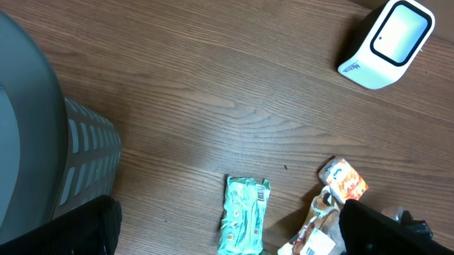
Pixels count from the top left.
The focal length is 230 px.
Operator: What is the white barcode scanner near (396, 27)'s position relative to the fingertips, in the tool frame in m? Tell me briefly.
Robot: 0.264m to the right, 0.056m up and 0.321m forward, gripper frame.
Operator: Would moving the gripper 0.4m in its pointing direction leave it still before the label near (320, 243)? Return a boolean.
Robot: False
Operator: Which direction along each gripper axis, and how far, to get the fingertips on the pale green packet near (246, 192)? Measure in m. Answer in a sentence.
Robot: The TCP reaches the pale green packet near (246, 192) after a tool-frame translation of 0.030m to the right, 0.182m down and 0.216m forward.
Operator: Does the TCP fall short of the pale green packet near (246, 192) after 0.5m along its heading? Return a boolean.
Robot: False
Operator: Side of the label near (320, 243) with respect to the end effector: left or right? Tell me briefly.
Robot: Right.
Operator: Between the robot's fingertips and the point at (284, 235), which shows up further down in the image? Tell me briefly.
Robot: In the image, the point at (284, 235) appears further down.
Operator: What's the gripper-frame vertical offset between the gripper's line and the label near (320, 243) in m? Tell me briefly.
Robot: Target offset 0.250m down.
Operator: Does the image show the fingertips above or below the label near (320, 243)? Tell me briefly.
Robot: The fingertips appear above the label near (320, 243) in the image.
